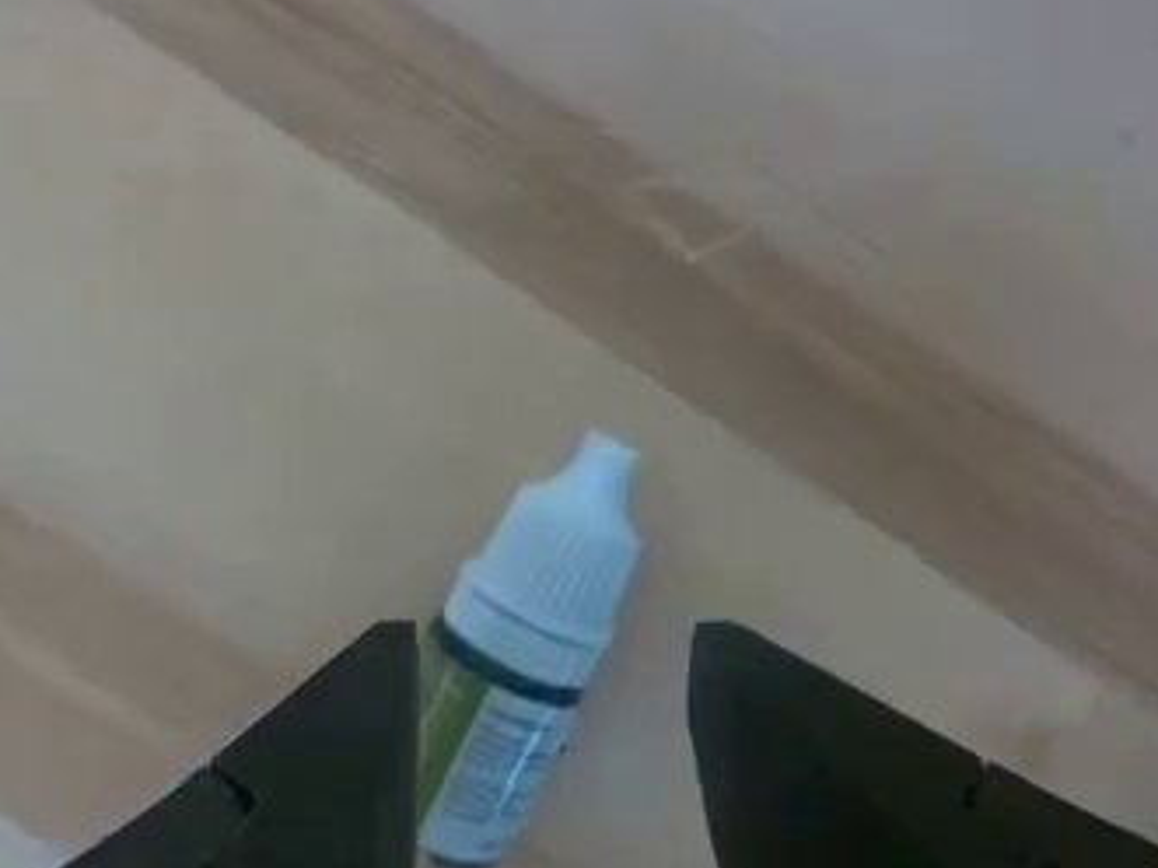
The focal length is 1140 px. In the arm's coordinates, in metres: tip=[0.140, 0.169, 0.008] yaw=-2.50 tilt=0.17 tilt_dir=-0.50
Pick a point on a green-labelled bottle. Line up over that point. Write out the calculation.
Green-labelled bottle: pixel (516, 673)
Spot straight below the gripper: (555, 623)
Offset right in the picture ≈ -0.004 m
Offset up in the picture ≈ -0.006 m
Picture right, in the arm's axes = (cos(yaw), sin(yaw)) = (cos(-2.50), sin(-2.50)) = (-0.801, -0.598)
Picture up, in the arm's axes = (-sin(yaw), cos(yaw)) = (0.598, -0.801)
Move = offset right * picture right + offset up * picture up = -0.004 * (-0.801, -0.598) + (-0.006) * (0.598, -0.801) = (0.000, 0.007) m
New position = tip + move = (0.140, 0.169) + (0.000, 0.007) = (0.140, 0.176) m
Distance to move = sqrt(0.000^2 + 0.007^2) = 0.007 m
Lined up before moving (within 0.02 m)? 0.007 < 0.02, so yes
